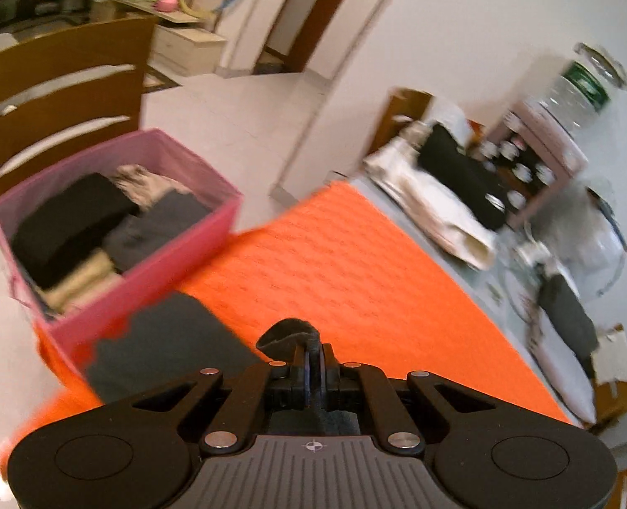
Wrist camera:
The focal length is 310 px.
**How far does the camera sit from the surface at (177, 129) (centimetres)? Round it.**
around 161 centimetres

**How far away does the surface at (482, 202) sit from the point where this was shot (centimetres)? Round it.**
around 52 centimetres

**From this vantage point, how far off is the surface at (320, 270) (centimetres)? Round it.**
around 36 centimetres

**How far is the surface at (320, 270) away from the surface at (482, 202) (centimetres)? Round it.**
around 37 centimetres

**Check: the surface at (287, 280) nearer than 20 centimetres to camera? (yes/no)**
no

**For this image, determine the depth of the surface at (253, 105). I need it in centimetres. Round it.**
around 213 centimetres

